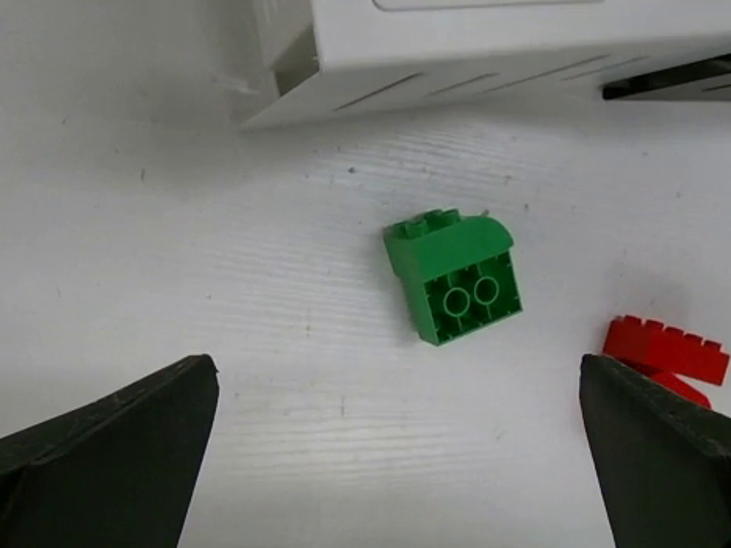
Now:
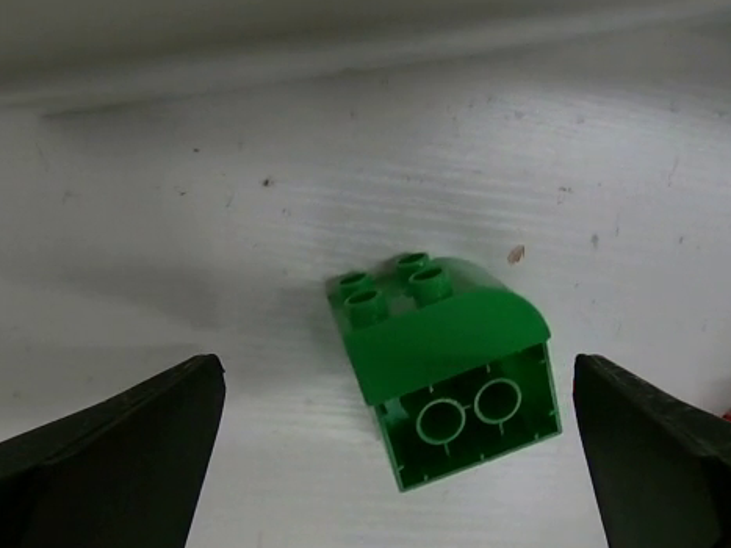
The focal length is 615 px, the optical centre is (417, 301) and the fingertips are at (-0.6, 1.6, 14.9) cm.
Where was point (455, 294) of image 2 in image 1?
[462, 220]
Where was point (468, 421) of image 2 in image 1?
[471, 303]
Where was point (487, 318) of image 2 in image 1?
[481, 233]
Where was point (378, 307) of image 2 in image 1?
[423, 227]
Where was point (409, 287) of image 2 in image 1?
[436, 219]
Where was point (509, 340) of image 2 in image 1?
[490, 249]
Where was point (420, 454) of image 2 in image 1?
[445, 323]
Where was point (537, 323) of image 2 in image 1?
[506, 237]
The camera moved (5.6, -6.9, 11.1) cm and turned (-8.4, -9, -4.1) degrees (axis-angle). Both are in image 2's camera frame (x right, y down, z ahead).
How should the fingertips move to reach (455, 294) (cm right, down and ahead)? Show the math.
Match in image 1: (462, 220)
Lens distortion: small
With the camera's turn undone = (462, 220) rotated by (8.4, 9, 4.1) degrees = (574, 130)
Shift in y = 130 - 294 = -164 px
Pixels from centre = 130 - 301 = -171 px
Depth = (focal length · move down - pixels from centre · move ahead) / shift = (615 · (-6.9) - (-171) · 11.1) / (-164) = (-4243.5 - (-1898.1)) / (-164) = -2345.4 / (-164) = 14.3 cm
Right of the camera = (x - centre x) · depth / focal length = (455 - 417) · 14.3 / 615 = 0.9 cm
Down from the camera = (y - centre y) · depth / focal length = (294 - 301) · 14.3 / 615 = -0.2 cm
Offset = (right, down, depth) - fingertips = (0.9, -0.2, 14.3) - (-0.6, 1.6, 14.9) = (1.5, -1.8, -0.6) cm
Would closing now pinch that exact spot? maybe
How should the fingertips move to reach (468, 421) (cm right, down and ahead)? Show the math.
Match in image 1: (471, 303)
Lens distortion: small
With the camera's turn undone = (471, 303) rotated by (8.4, 9, 4.1) degrees = (575, 219)
Shift in y = 219 - 421 = -202 px
Pixels from centre = 219 - 301 = -82 px
Depth = (focal length · move down - pixels from centre · move ahead) / shift = (615 · (-6.9) - (-82) · 11.1) / (-202) = (-4243.5 - (-910.2)) / (-202) = -3333.3 / (-202) = 16.5 cm
Right of the camera = (x - centre x) · depth / focal length = (468 - 417) · 16.5 / 615 = 1.4 cm
Down from the camera = (y - centre y) · depth / focal length = (421 - 301) · 16.5 / 615 = 3.2 cm
Offset = (right, down, depth) - fingertips = (1.4, 3.2, 16.5) - (-0.6, 1.6, 14.9) = (2.0, 1.6, 1.6) cm
Would closing now pinch that exact spot? no
